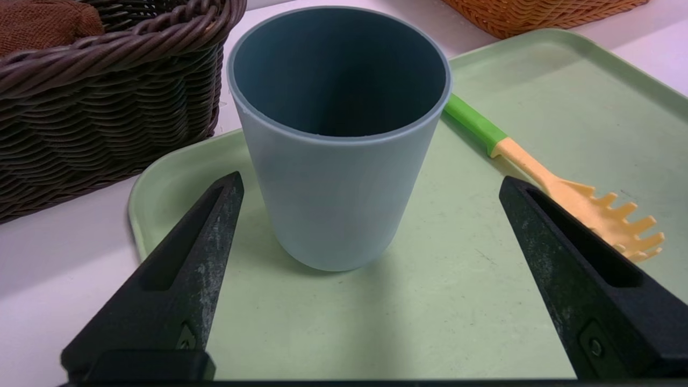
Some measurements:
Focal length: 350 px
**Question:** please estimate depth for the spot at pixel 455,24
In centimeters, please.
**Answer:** I'd estimate 33.4 cm.

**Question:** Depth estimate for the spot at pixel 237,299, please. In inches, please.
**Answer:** The depth is 6.7 in.

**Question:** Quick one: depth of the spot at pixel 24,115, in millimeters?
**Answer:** Looks like 134 mm.

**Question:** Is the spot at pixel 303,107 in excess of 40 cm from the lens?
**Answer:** No.

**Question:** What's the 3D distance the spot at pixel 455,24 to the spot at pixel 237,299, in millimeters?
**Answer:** Just about 315 mm.

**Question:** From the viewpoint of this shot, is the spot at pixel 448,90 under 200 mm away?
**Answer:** Yes.

